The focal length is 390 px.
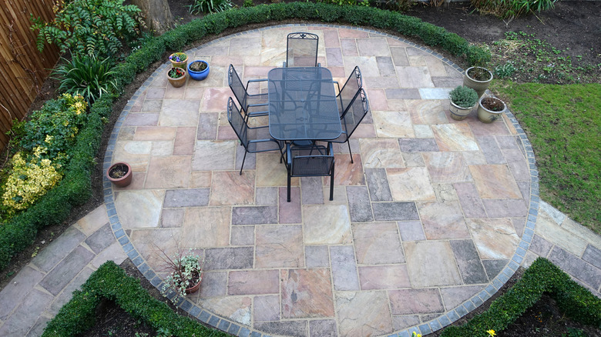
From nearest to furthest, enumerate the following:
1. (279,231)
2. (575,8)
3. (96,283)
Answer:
(96,283)
(279,231)
(575,8)

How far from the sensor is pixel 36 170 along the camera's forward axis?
14.7 feet

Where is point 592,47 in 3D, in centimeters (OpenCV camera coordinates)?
(548, -228, 724)

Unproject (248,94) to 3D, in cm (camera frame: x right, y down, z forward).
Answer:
(-80, -114, 593)

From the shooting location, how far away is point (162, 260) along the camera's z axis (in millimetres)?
4254

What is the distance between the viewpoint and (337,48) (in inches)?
277

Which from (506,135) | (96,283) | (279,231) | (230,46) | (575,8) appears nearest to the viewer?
(96,283)

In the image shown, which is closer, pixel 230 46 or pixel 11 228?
pixel 11 228

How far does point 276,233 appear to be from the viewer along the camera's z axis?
4.51m

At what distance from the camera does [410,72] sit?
6621mm

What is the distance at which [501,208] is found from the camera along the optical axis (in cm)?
483

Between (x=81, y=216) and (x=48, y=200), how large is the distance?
408 mm

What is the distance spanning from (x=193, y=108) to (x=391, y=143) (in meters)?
3.01

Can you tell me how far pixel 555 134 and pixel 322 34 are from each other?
4.26 m

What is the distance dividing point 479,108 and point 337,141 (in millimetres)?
2443

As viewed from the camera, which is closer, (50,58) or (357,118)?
(357,118)

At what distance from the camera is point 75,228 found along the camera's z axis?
4.49 meters

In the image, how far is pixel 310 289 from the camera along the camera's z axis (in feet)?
13.4

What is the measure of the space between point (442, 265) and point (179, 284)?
2.85 meters

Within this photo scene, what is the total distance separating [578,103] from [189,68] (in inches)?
246

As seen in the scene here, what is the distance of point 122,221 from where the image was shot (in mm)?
4582

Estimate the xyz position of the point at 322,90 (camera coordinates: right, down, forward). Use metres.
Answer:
(0.29, -1.02, 5.02)

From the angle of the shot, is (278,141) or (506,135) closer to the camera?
(278,141)
